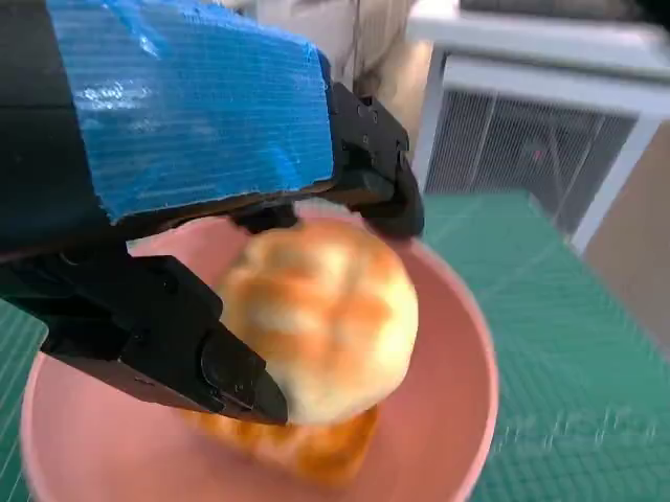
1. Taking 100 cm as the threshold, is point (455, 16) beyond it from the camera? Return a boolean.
False
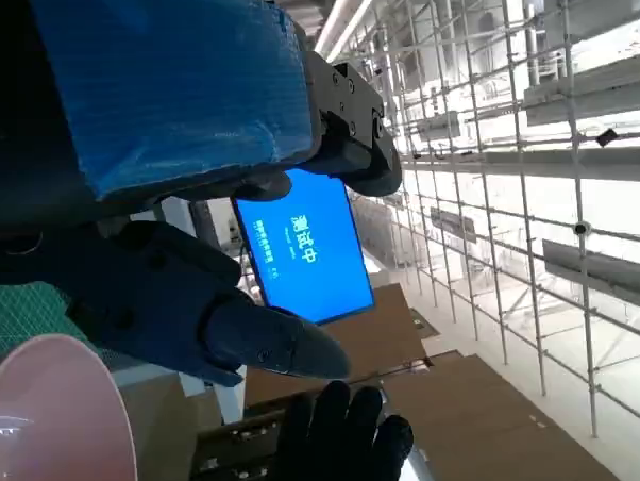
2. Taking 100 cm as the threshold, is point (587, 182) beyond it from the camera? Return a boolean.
True
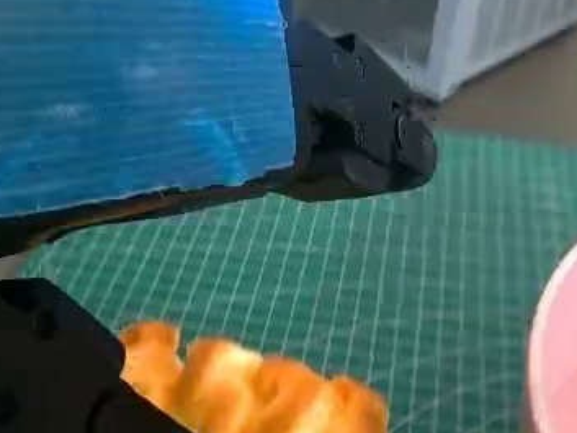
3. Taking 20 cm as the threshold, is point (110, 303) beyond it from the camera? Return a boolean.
True
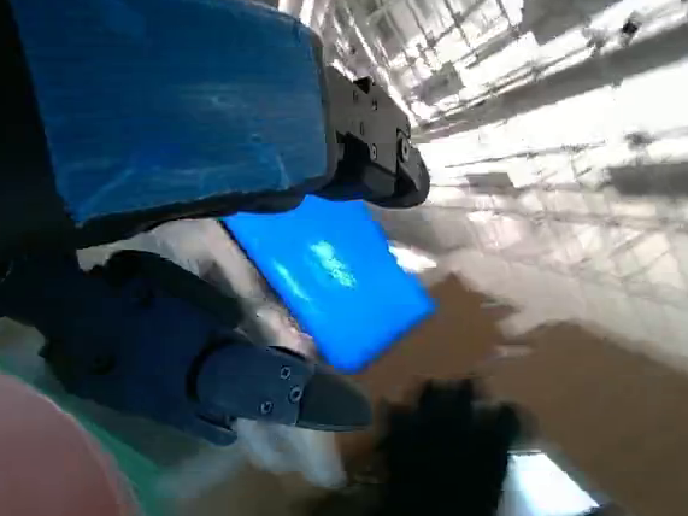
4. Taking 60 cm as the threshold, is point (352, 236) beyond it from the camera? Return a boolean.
True
